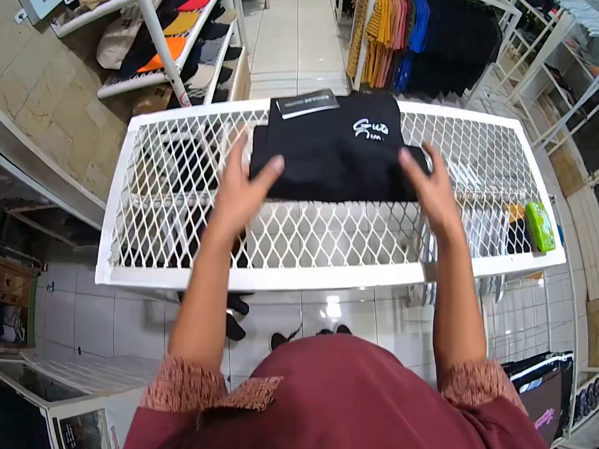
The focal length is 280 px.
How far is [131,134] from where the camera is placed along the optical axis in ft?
1.774

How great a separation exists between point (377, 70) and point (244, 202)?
1.728 m

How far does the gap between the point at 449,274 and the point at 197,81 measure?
40.86 inches

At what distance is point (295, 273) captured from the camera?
753 millimetres

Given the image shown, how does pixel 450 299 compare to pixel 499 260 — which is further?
pixel 499 260

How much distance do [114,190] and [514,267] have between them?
0.819 metres

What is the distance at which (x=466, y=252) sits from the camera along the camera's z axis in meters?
0.345

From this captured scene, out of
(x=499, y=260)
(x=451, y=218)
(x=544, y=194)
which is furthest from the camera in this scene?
(x=544, y=194)

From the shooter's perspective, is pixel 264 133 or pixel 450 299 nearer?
pixel 450 299

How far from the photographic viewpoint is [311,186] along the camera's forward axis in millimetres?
439

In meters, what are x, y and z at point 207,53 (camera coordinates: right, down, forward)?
(-0.408, -0.747, 1.020)

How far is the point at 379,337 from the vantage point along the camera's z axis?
138.5 centimetres

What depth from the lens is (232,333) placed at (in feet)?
2.946

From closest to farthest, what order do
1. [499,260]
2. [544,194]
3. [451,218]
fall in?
[451,218]
[499,260]
[544,194]

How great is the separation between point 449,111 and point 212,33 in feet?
3.746

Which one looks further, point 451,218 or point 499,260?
point 499,260

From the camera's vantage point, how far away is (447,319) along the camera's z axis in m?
0.358

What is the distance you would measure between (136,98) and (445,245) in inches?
38.63

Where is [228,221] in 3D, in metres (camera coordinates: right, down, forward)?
(-0.091, -0.004, 0.351)

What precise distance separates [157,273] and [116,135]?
0.607 m

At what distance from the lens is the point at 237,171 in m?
0.380

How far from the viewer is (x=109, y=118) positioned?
0.690m

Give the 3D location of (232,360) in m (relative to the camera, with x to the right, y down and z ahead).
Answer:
(-0.359, 0.711, 1.326)
